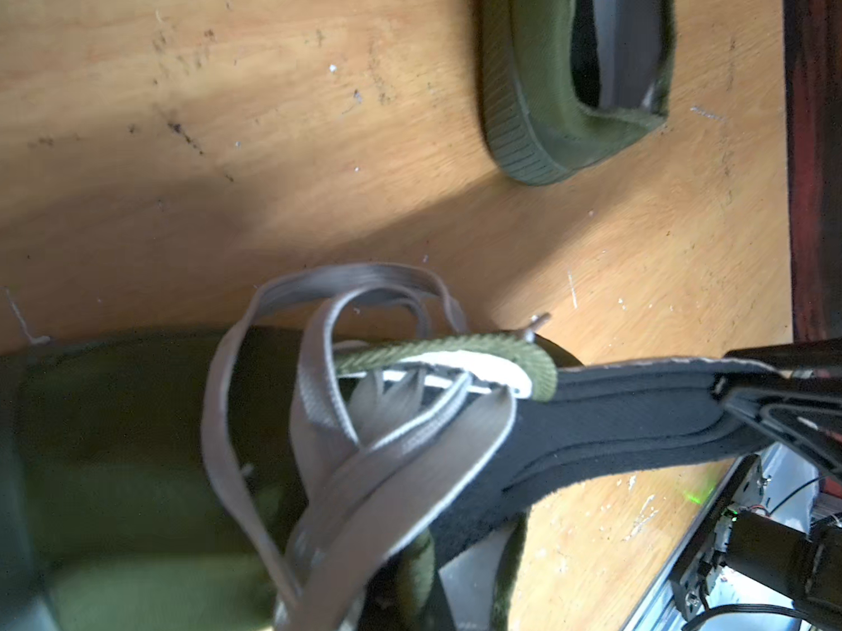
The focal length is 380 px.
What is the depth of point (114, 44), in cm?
12.7
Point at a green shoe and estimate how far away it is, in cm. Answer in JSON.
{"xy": [549, 111], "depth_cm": 16.8}
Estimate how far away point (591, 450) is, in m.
0.152
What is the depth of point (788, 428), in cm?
14.7
